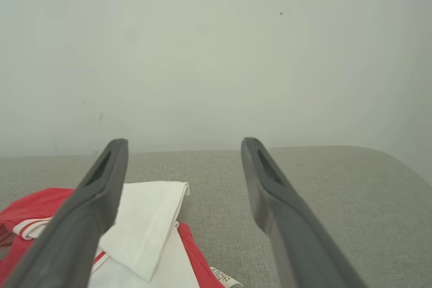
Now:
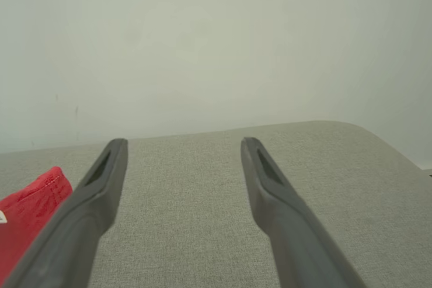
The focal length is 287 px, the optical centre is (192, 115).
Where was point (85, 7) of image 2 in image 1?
[117, 17]
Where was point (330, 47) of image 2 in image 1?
[361, 69]
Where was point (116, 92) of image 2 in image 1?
[141, 102]
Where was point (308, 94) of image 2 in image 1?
[335, 116]
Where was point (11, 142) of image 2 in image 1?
[34, 143]
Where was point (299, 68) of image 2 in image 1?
[327, 88]
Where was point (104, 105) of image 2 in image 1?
[128, 114]
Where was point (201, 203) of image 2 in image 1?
[229, 230]
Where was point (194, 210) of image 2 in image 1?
[222, 238]
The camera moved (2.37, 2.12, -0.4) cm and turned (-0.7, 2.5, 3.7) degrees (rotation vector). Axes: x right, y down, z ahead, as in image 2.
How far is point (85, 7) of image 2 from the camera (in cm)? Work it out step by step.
Match in image 1: (117, 17)
Lens distortion: small
Corrected for the turn = (117, 17) rotated by (0.7, -2.5, -3.7) degrees = (97, 17)
Parallax in x = 97 - 85 = 12 px
Pixels from centre = 97 - 192 = -95 px
Depth = (focal length * move right - pixels from centre * move ahead) / parallax = (287 * 2.37 - (-95) * (-0.4)) / 12 = (680.19 - 38) / 12 = 642.19 / 12 = 53.5 cm
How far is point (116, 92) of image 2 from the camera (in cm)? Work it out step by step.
Match in image 1: (141, 102)
Lens distortion: small
Corrected for the turn = (141, 102) rotated by (0.7, -2.5, -3.7) degrees = (127, 102)
Parallax in x = 127 - 116 = 11 px
Pixels from centre = 127 - 192 = -65 px
Depth = (focal length * move right - pixels from centre * move ahead) / parallax = (287 * 2.37 - (-65) * (-0.4)) / 11 = (680.19 - 26) / 11 = 654.19 / 11 = 59.5 cm
